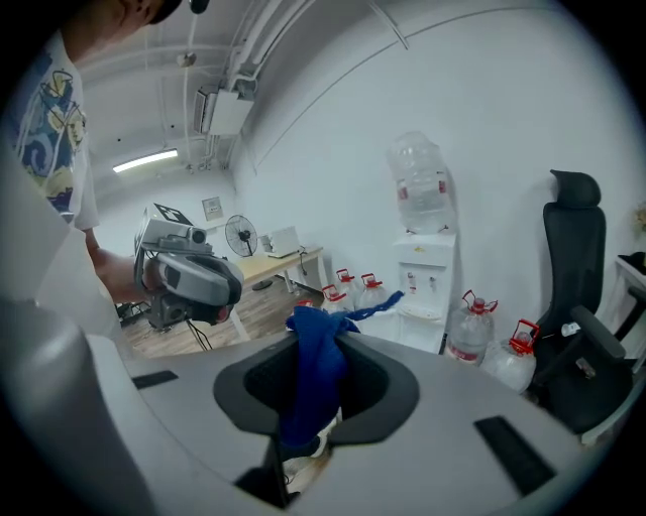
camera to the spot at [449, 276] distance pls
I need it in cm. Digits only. 59.4
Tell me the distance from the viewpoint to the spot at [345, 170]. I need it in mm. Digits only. 1152
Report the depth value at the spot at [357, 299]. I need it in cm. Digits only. 117.1
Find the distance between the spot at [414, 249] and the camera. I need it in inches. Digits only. 26.9
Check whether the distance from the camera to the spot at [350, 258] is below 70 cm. no
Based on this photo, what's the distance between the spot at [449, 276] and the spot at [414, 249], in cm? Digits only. 21.6
